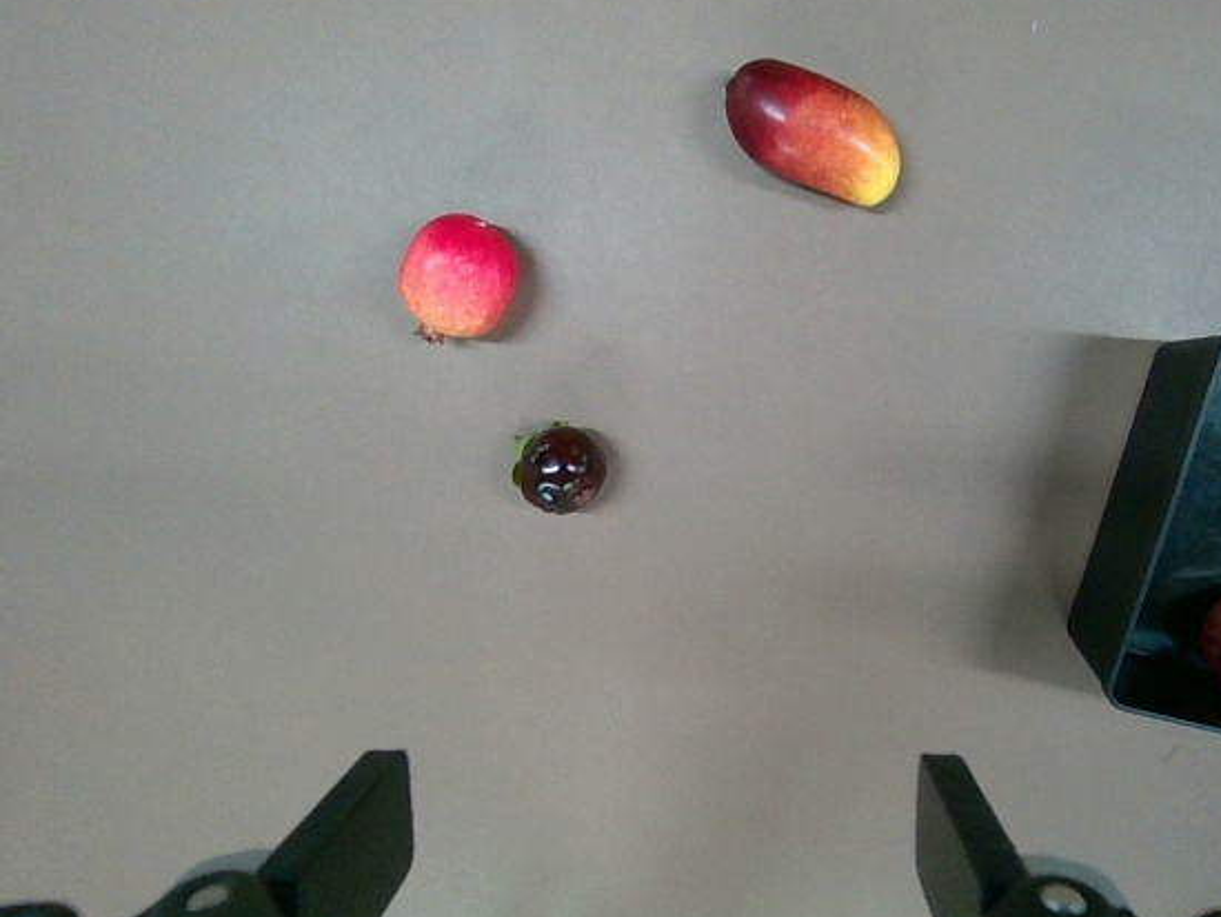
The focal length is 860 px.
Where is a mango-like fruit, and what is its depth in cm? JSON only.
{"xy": [802, 125], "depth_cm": 52.0}
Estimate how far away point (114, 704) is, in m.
0.677
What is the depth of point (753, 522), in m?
0.624
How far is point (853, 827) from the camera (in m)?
0.667
